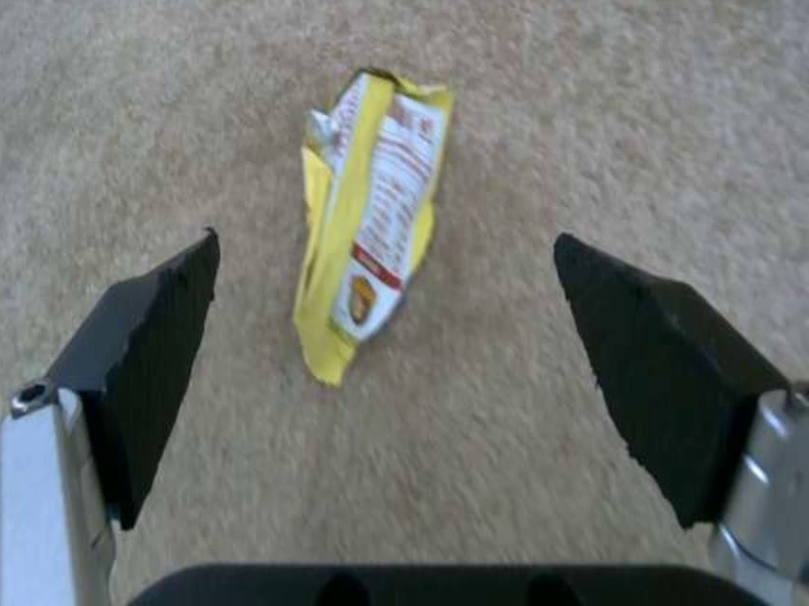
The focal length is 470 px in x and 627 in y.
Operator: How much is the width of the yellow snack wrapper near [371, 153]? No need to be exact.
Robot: 0.05m
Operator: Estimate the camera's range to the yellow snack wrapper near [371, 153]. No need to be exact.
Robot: 0.20m
